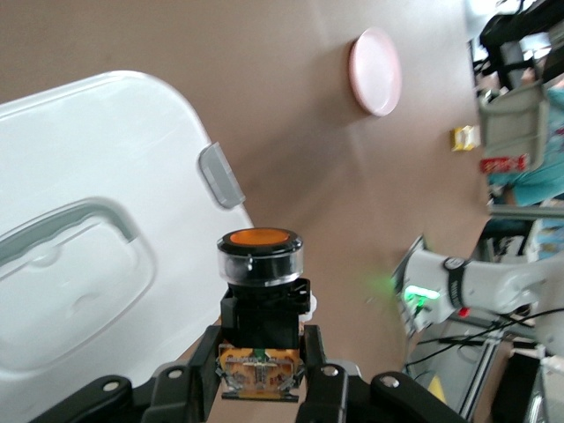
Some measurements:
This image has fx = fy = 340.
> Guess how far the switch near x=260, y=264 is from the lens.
Approximately 13.0 cm
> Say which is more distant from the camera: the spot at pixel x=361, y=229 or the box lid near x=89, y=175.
The spot at pixel x=361, y=229
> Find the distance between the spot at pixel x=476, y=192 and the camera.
Approximately 122.3 cm
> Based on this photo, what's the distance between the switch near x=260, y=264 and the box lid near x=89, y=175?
Approximately 19.8 cm
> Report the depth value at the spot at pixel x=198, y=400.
Approximately 12.1 cm
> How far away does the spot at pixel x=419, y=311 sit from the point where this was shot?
Approximately 87.2 cm
